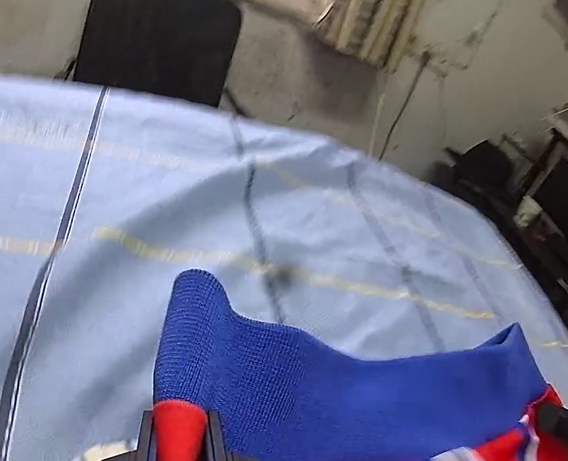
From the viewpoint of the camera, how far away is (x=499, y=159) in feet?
4.81

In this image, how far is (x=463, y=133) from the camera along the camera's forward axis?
1600mm

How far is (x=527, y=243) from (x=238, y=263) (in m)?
1.25

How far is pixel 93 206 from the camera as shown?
298 mm

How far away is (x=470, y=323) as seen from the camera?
1.389ft

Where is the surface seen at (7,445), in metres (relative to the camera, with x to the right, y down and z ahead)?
(-0.118, 0.092, 0.136)

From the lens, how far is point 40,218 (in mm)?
264

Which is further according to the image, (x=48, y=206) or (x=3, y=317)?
(x=48, y=206)

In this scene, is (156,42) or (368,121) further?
(368,121)

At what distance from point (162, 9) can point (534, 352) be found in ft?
3.79

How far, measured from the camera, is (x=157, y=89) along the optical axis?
1.14 m

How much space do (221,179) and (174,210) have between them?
7.7 cm

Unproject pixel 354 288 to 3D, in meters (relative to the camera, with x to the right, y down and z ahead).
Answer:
(0.062, 0.048, 0.363)

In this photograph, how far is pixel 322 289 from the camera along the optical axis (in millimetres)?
339

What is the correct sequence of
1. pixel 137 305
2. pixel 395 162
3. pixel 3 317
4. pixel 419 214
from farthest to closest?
pixel 395 162 > pixel 419 214 > pixel 137 305 > pixel 3 317

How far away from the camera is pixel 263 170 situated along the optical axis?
0.44m

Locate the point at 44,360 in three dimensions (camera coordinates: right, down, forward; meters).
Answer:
(-0.119, 0.063, 0.178)

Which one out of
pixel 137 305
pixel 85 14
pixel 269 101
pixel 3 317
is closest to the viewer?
pixel 3 317

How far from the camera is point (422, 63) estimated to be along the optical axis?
55.28 inches

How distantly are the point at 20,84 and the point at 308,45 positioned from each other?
1036mm

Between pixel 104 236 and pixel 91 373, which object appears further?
pixel 104 236

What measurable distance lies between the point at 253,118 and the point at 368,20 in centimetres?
50.8

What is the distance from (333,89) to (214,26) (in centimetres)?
45.0
